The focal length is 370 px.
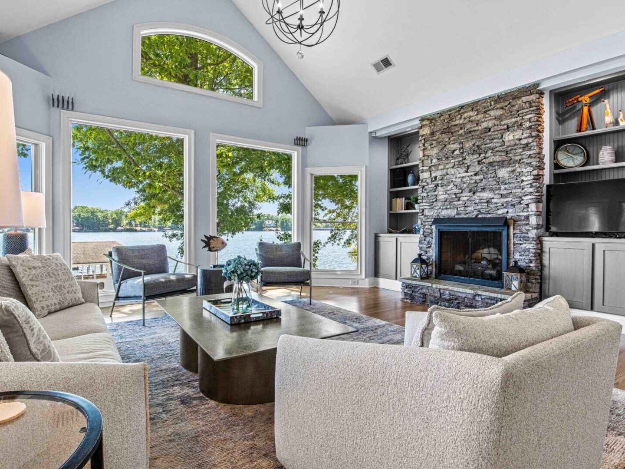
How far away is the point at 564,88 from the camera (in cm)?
417

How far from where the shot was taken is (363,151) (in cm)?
619

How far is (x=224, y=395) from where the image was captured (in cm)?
213

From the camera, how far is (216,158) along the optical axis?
17.5 ft

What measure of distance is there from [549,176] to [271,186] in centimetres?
382

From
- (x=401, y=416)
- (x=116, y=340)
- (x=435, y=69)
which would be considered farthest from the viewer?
(x=435, y=69)

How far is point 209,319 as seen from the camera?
250 centimetres

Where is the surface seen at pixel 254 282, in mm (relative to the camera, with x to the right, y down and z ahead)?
(-852, 716, 5451)

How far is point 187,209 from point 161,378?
2987mm

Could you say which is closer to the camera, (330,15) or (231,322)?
(231,322)

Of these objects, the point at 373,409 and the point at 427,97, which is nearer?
the point at 373,409

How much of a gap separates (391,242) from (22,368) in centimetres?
543

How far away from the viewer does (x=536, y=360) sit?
3.21 ft

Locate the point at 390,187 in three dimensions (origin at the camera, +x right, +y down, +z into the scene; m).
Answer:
(1.37, -0.82, 6.45)

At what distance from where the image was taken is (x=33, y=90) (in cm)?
391

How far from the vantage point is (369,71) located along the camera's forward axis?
17.5 feet

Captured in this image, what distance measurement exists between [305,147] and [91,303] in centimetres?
428

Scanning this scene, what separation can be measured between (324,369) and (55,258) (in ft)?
7.93

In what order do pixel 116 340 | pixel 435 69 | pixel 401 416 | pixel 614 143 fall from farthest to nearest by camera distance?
pixel 435 69 → pixel 614 143 → pixel 116 340 → pixel 401 416

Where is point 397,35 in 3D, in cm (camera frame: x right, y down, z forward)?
(107, -251, 464)

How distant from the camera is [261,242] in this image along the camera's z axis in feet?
16.9

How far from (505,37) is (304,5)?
8.41ft
